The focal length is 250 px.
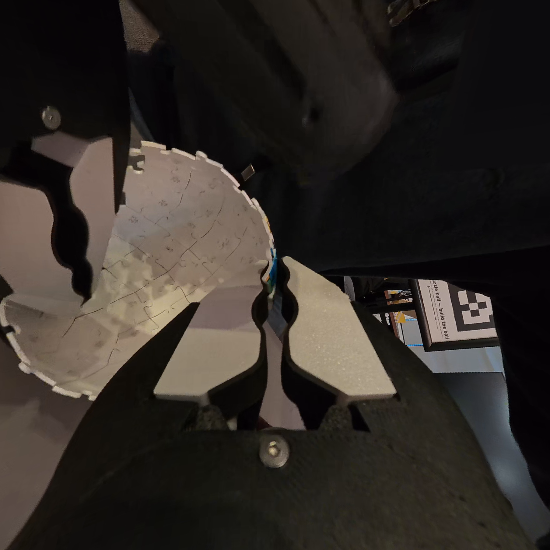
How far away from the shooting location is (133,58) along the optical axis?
275 mm

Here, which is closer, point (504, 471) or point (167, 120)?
point (167, 120)

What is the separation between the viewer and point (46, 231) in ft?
0.297

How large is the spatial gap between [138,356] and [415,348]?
4.307 m

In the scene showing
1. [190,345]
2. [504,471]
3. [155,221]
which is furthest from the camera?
[504,471]

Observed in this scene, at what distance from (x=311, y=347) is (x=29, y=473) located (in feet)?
0.545

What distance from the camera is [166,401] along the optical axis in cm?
6.1

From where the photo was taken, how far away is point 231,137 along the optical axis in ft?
0.764

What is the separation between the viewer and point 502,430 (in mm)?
2645

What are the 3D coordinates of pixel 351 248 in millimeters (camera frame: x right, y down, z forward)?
(78, -27, 251)

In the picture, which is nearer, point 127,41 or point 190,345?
point 190,345

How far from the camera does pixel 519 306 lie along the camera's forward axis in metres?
0.224

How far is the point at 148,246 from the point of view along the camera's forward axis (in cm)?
18.5

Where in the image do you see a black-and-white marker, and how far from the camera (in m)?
[458,313], 0.673 m

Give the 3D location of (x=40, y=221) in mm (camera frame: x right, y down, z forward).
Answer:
(-82, -18, 86)

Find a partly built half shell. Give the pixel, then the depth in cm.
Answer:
(173, 241), 18.8 cm

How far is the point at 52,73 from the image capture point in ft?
0.217

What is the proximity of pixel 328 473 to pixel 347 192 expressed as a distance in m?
0.218

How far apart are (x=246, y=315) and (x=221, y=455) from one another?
45 millimetres
